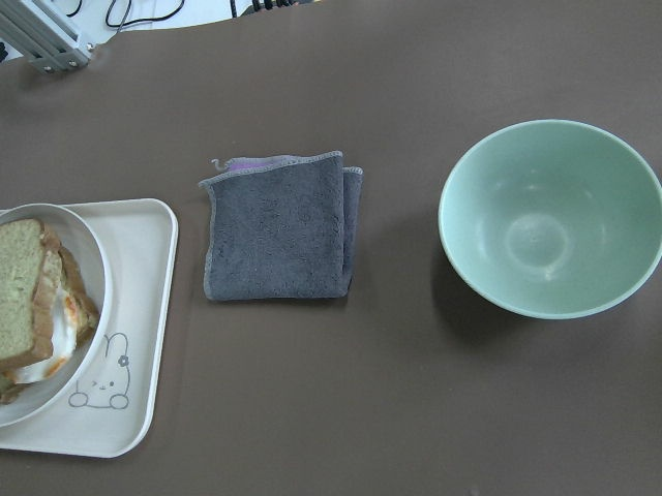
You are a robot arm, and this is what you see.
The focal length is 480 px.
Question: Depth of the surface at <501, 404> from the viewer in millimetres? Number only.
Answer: 329

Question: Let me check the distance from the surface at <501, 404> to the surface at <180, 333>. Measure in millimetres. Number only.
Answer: 260

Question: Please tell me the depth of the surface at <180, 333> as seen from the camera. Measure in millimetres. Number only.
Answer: 408

